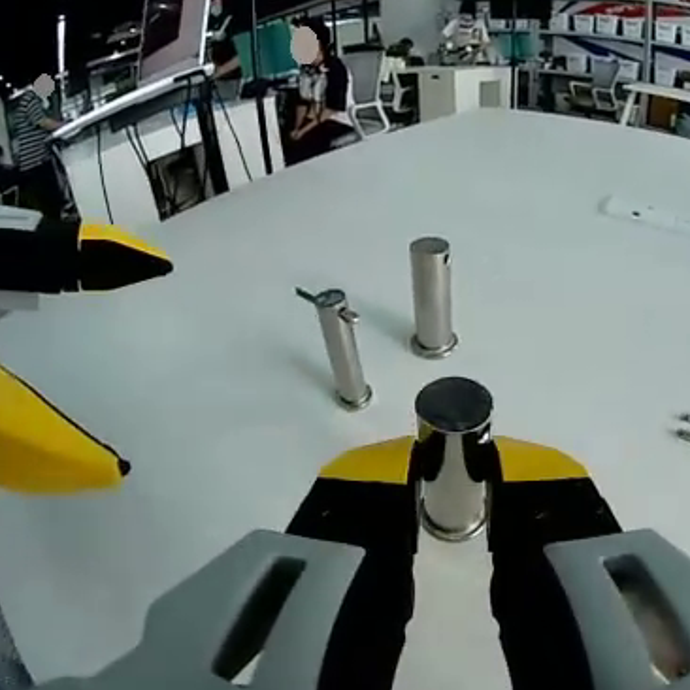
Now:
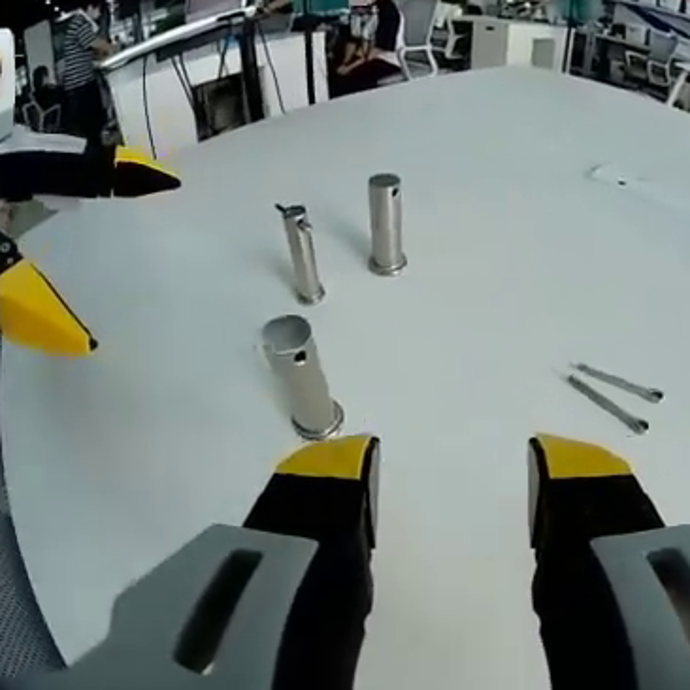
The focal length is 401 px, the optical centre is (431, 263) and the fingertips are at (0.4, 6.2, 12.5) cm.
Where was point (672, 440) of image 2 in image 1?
out of view
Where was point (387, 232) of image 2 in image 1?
[436, 308]
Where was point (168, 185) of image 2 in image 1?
[156, 270]
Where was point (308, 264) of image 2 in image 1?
[350, 360]
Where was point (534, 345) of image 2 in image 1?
[630, 406]
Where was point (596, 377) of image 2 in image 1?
out of view
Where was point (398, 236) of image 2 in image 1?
[448, 311]
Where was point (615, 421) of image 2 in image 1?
out of view
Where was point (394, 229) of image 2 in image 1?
[444, 302]
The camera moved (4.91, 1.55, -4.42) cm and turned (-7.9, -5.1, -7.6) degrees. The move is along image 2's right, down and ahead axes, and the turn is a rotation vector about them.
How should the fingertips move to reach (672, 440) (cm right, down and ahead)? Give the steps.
In image 1: out of view, so can't triangulate
Depth by eye ≈ 16.5 cm
Right of the camera ≈ 12.4 cm
Down from the camera ≈ 9.1 cm
From the fingertips = (right, down, depth) − fingertips = (12.4, 9.1, 16.5) − (0.4, 6.2, 12.5) = (12.0, 2.9, 4.0) cm
Would the fingertips close on that exact spot? no
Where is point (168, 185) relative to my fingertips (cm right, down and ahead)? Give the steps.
In image 1: (156, 270)
Lens distortion: too large to triangulate
Depth by eye ≈ 20.2 cm
Right of the camera ≈ -16.0 cm
Down from the camera ≈ -4.7 cm
From the fingertips = (right, down, depth) − fingertips = (-16.0, -4.7, 20.2) − (0.4, 6.2, 12.5) = (-16.4, -10.9, 7.7) cm
Would the fingertips close on that exact spot? no
